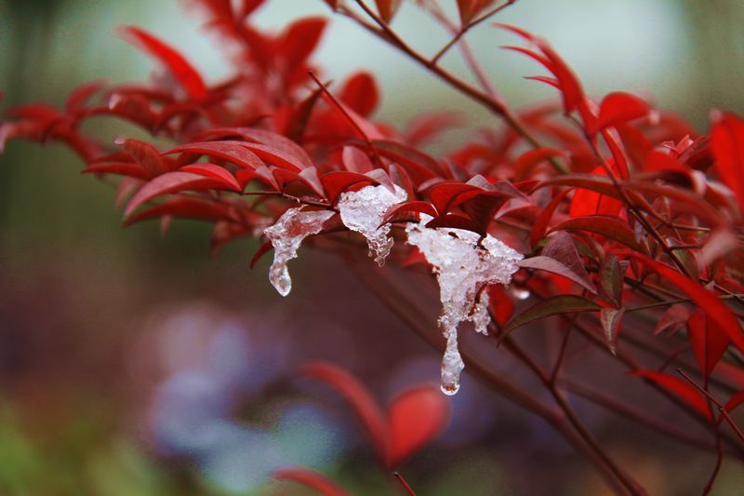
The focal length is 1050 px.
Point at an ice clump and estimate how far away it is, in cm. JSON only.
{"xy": [461, 283], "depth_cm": 35.3}
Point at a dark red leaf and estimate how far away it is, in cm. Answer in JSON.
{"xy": [170, 187], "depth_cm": 33.5}
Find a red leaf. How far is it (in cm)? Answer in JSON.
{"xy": [259, 139], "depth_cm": 36.2}
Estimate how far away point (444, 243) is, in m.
0.36
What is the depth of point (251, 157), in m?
0.34
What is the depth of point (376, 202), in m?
0.35
